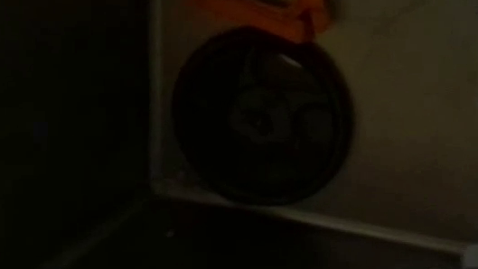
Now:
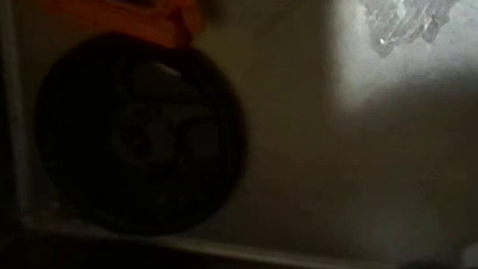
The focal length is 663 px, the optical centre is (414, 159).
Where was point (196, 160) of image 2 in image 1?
[309, 142]
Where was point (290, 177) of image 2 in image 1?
[389, 161]
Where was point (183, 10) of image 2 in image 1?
[312, 11]
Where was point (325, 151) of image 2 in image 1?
[423, 140]
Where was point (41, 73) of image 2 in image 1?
[180, 59]
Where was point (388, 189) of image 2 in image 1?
[476, 176]
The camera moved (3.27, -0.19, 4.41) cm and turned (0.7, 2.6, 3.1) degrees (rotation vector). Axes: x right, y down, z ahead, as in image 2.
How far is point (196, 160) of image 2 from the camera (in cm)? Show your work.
Same point in image 1: (309, 142)
Lens distortion: small
With the camera's turn undone = (309, 142) rotated by (-0.7, -2.6, -3.1) degrees = (277, 157)
Parallax in x = 277 - 196 = 81 px
Pixels from centre = 277 - 414 = -137 px
Depth = (focal length * move right - pixels from centre * move ahead) / parallax = (663 * 3.27 - (-137) * 4.41) / 81 = (2168.01 - (-604.17)) / 81 = 2772.18 / 81 = 34.2 cm
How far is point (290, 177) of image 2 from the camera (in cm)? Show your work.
Same point in image 1: (389, 161)
Lens distortion: small
With the camera's turn undone = (389, 161) rotated by (-0.7, -2.6, -3.1) degrees = (359, 171)
Parallax in x = 359 - 290 = 69 px
Pixels from centre = 359 - 414 = -55 px
Depth = (focal length * move right - pixels from centre * move ahead) / parallax = (663 * 3.27 - (-55) * 4.41) / 69 = (2168.01 - (-242.55)) / 69 = 2410.56 / 69 = 34.9 cm
